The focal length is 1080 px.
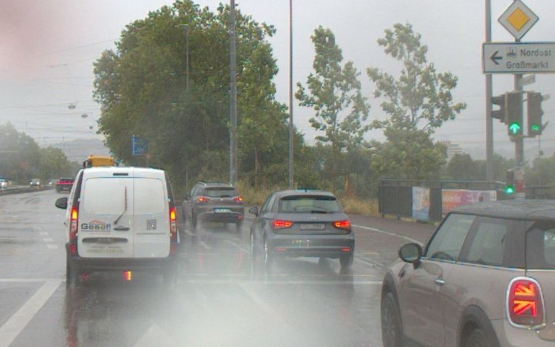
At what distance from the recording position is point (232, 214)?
3531 centimetres

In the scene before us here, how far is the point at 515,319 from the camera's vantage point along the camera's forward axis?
6.95m

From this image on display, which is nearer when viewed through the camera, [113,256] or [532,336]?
[532,336]

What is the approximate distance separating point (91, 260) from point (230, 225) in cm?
1960

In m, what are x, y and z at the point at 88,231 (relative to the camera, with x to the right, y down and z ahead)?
(-2.80, 0.83, 15.84)

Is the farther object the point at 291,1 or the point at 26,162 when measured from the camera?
the point at 291,1

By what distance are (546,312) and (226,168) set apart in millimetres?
64577

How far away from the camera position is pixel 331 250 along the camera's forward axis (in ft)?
65.4

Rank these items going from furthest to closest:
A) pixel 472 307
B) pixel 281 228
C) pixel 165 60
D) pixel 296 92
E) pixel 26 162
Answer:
pixel 165 60 > pixel 296 92 > pixel 281 228 > pixel 26 162 > pixel 472 307

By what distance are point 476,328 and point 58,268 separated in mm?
12058

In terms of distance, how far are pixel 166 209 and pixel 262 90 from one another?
45.4 metres

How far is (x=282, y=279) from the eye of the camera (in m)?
19.9

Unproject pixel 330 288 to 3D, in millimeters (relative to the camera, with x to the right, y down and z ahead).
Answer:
(957, 2009, 19929)

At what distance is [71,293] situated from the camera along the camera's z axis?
50.0ft

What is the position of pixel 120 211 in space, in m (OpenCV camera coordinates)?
(-2.33, 0.54, 15.87)

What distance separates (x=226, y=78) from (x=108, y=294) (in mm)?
64637

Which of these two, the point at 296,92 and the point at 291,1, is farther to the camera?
the point at 291,1

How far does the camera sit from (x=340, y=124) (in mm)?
49814

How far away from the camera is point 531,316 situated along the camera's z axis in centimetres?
693

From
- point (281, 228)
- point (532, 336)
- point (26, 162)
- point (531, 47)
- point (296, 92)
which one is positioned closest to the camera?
point (532, 336)

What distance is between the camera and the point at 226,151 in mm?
75769

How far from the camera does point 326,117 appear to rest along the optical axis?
1978 inches

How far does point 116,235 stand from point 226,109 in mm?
61067
